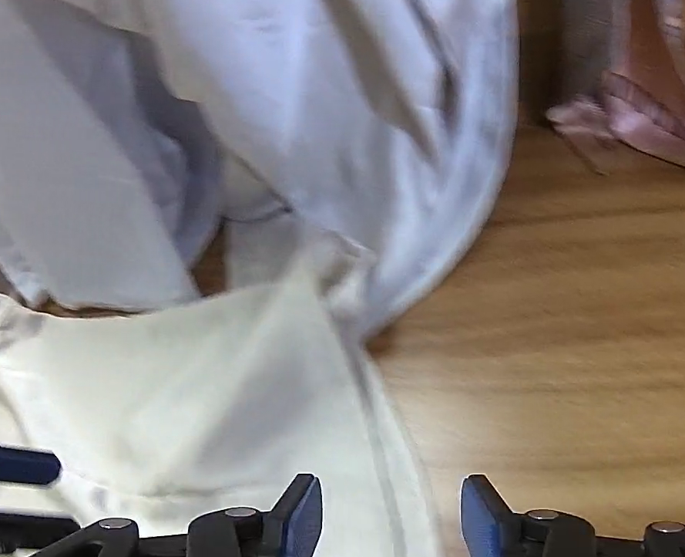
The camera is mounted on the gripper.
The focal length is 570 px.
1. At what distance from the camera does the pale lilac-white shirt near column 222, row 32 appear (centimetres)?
28
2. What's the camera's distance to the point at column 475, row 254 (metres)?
0.36
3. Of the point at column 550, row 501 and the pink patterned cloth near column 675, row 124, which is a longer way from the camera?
pink patterned cloth near column 675, row 124
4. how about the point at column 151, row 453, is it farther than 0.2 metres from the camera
yes
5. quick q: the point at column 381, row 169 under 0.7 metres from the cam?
yes
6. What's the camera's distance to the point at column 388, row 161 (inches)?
14
